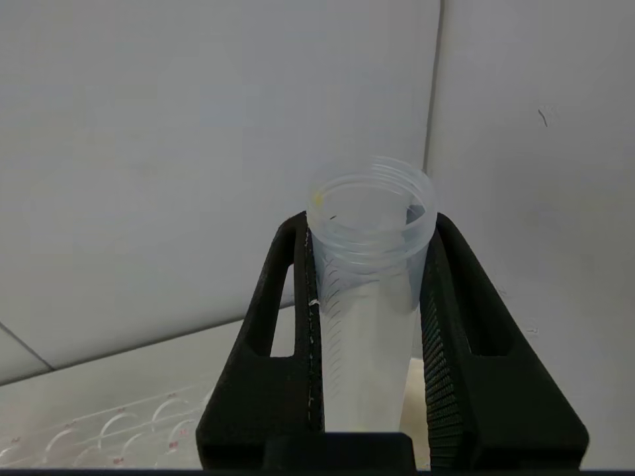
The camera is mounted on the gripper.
Distance from camera to the emptied test tube at [367, 290]: does it exceed 300 mm? Answer yes or no.
No
Distance from camera to the surface at [75, 123]: does it exceed 200 mm? Answer yes or no.
Yes
Distance from camera to the surface at [484, 92]: does it exceed 120 mm? Answer yes or no.
Yes
Distance from camera to the surface at [120, 207]: does it exceed 690 mm? Answer yes or no.
No
Distance from camera to the surface at [249, 188]: does it exceed 280 mm? Answer yes or no.
Yes
Distance from camera to the surface at [305, 383]: does it exceed 70 mm? Answer yes or no.
Yes
What depth does the camera see the surface at [221, 346] at? Report lengths in mm.
426 mm
